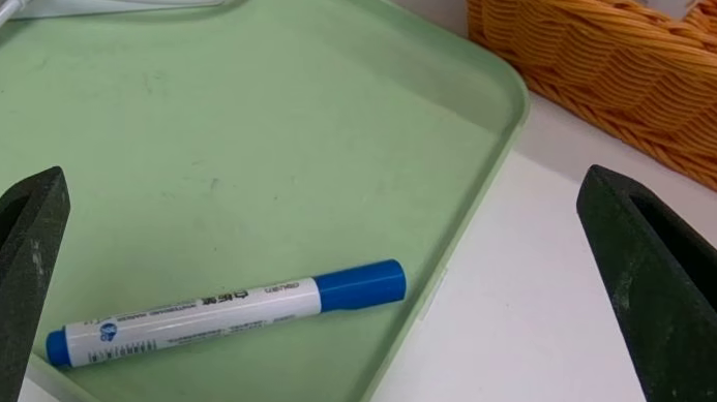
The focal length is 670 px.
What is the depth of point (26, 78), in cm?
33.6
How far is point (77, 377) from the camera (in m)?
0.259
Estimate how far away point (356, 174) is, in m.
0.325
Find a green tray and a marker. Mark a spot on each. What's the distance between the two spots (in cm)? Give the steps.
Green tray: at (273, 131), depth ~ 33.3 cm
Marker: at (98, 340), depth ~ 25.2 cm
Gap in the image plane ~ 11.1 cm
Depth gap = 33.3 - 25.2 = 8.1 cm
Total distance = sqrt(gap in the image plane**2 + depth gap**2) = sqrt(11.1**2 + 8.1**2) = 13.7 cm
